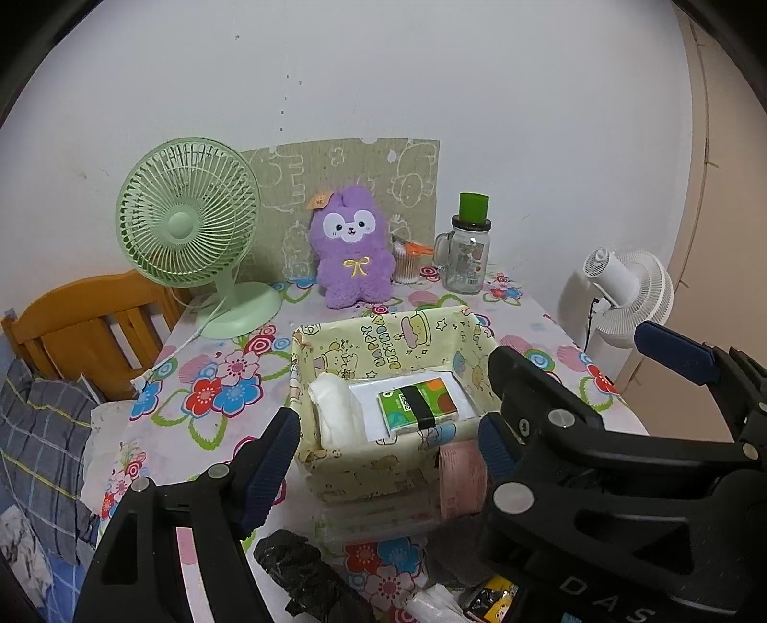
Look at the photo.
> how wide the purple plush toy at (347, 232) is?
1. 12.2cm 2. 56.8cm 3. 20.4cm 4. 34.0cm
1. 12.2cm
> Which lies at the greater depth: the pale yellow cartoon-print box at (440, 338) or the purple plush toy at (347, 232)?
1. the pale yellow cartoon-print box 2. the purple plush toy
2. the purple plush toy
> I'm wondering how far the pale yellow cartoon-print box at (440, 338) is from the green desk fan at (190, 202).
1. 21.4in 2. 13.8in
2. 13.8in
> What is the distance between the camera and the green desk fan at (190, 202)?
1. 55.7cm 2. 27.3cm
2. 27.3cm
